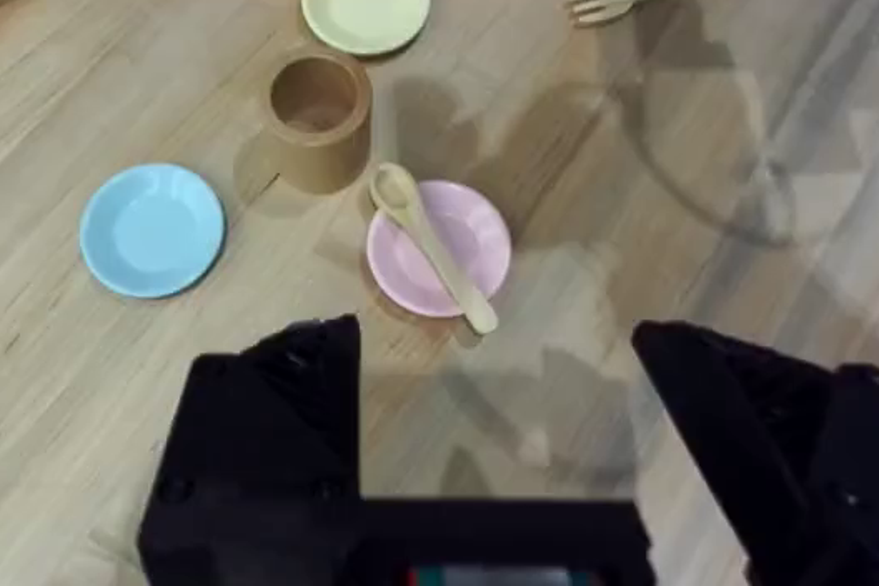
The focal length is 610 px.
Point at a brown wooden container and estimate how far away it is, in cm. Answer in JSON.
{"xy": [320, 92], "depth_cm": 33.7}
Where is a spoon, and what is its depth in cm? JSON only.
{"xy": [393, 185], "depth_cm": 33.9}
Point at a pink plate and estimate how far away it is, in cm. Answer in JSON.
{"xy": [468, 220], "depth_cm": 34.3}
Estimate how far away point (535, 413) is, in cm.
32.2
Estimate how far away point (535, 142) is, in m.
0.363
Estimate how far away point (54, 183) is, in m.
0.355
